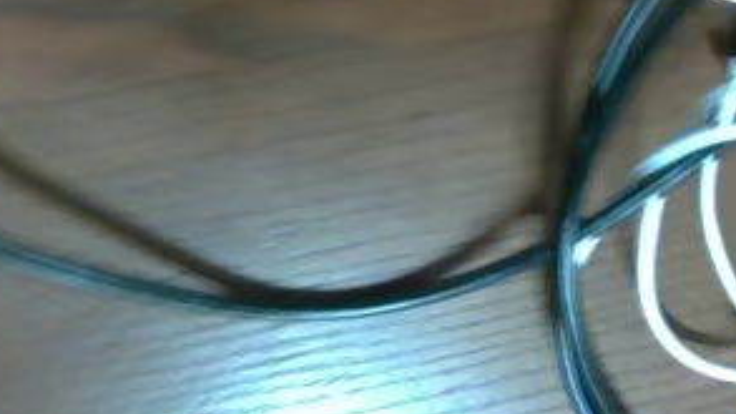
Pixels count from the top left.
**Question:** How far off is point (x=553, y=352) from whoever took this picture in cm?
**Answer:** around 20 centimeters

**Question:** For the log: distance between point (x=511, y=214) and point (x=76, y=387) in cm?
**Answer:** around 10 centimeters

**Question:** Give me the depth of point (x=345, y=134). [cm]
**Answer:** around 18 centimeters

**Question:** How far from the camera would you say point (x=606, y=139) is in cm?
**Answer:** around 19 centimeters

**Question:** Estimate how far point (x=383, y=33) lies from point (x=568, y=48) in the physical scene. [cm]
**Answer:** around 4 centimeters

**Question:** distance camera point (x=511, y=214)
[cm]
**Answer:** around 19 centimeters

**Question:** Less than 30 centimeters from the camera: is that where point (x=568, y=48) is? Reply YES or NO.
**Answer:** YES

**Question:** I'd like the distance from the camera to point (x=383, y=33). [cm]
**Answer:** around 18 centimeters

